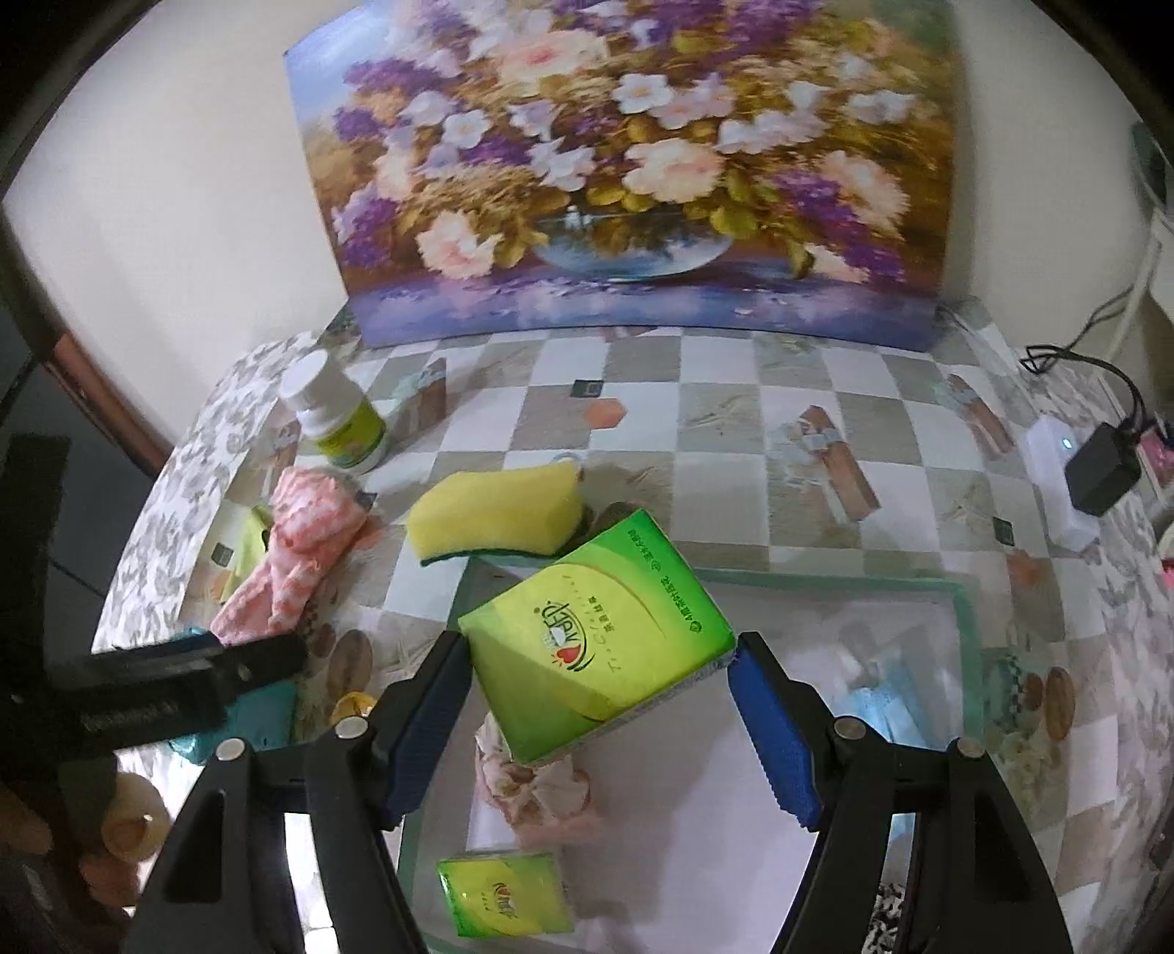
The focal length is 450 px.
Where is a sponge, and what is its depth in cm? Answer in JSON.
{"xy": [527, 508], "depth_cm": 23.4}
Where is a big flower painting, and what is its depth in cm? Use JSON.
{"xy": [511, 164], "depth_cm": 28.6}
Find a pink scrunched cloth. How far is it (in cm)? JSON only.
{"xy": [320, 518], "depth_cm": 27.9}
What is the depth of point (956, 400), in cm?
28.6
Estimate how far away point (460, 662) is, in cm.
10.7
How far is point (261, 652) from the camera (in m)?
0.20
